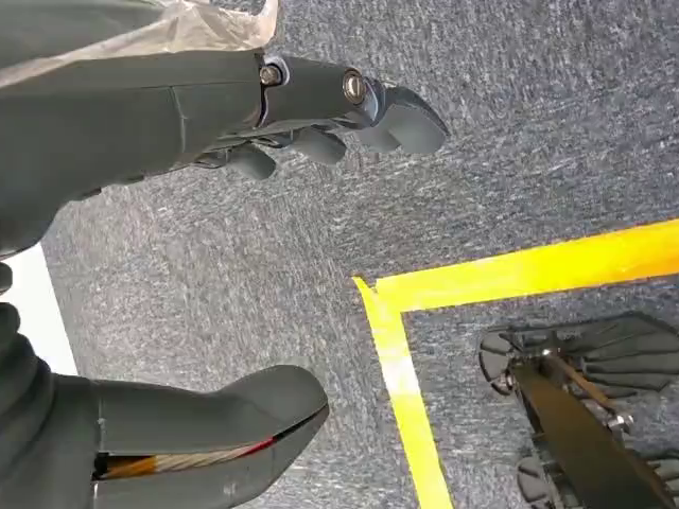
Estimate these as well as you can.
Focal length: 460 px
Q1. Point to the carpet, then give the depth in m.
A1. (559,127), 0.574 meters

